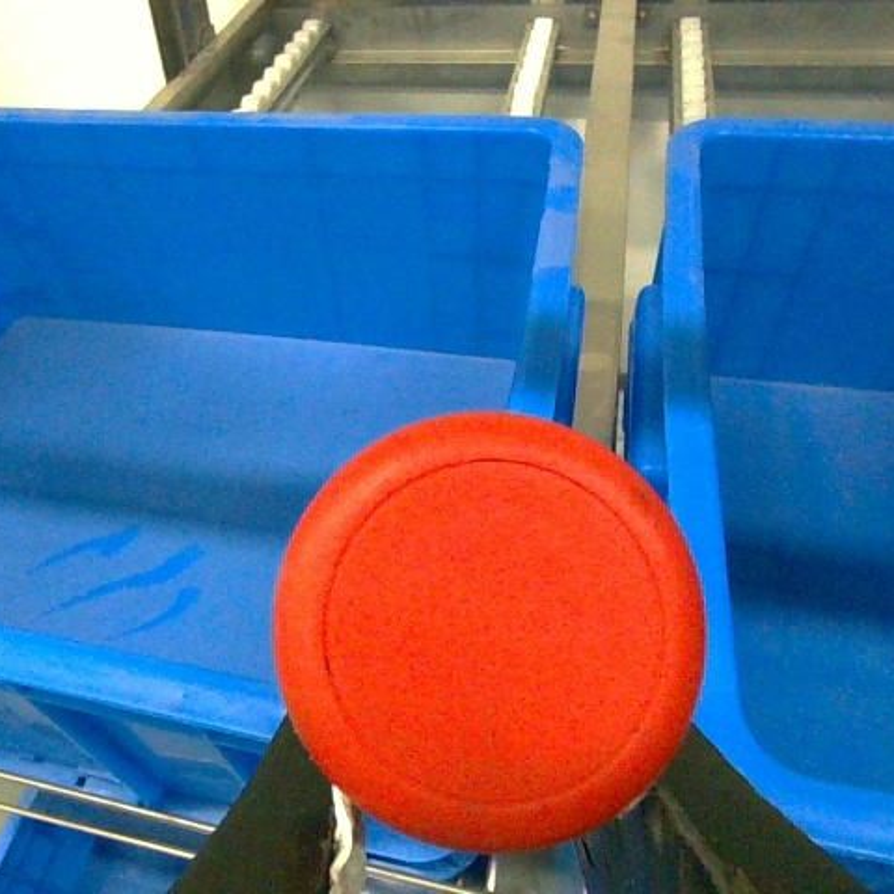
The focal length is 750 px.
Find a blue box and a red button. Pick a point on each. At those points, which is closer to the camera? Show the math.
Blue box: at (799, 392), depth ≈ 45.0 cm
Red button: at (490, 600), depth ≈ 5.9 cm
Compare the depths: 5.9 < 45.0
Closer: red button
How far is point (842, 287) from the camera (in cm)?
40.0
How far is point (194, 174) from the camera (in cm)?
43.0
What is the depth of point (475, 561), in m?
0.060
